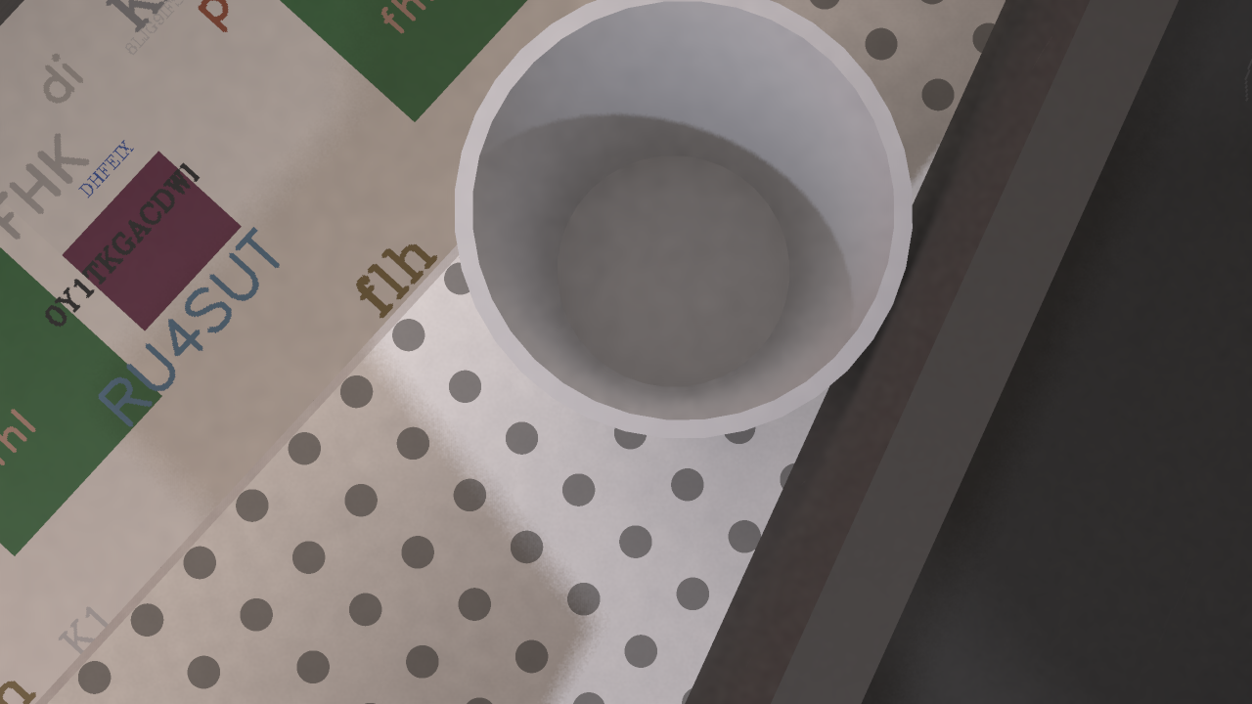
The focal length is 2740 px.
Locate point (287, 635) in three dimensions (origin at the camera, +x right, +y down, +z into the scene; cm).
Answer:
(-6.8, 5.7, 54.7)

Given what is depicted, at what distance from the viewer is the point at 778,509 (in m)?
0.53

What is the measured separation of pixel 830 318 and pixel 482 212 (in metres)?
0.07

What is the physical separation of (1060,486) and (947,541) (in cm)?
2.5

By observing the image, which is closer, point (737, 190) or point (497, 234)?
point (497, 234)

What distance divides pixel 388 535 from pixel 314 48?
67.6 cm

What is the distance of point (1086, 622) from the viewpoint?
1.786 ft

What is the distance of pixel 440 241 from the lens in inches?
46.90

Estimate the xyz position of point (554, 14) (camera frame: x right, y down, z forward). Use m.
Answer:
(-0.031, -0.148, 1.198)

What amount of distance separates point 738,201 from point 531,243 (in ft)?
0.18

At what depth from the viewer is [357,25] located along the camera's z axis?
1.20 m

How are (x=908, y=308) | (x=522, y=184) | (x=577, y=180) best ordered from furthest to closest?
1. (x=577, y=180)
2. (x=522, y=184)
3. (x=908, y=308)

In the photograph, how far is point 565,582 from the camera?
548 millimetres

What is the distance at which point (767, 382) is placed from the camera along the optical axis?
0.48m

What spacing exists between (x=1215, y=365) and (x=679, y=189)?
0.11 metres

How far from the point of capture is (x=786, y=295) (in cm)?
54.8

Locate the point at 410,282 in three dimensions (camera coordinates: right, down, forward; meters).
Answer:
(-0.094, -0.030, 1.190)

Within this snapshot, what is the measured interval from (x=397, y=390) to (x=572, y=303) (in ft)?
0.13

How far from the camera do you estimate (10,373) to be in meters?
1.19

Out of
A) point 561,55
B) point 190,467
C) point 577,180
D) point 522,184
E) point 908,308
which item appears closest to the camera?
point 908,308

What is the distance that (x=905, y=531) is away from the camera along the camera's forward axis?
0.33 m
